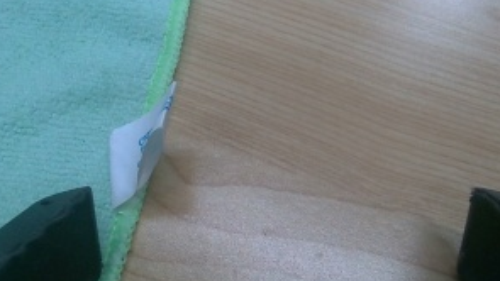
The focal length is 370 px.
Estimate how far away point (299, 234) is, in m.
0.10
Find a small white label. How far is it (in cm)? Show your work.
Location: (138, 153)
Edges: (111, 137), (159, 148)
Apparent span = sqrt((159 - 111)**2 + (148 - 137)**2) = 49 px
Real span ~ 1.4 cm
Distance from the camera = focal length * real span / apparent span = 370 * 1.4 / 49 = 10.6 cm
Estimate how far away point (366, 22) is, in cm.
13.7
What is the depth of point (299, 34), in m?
0.14
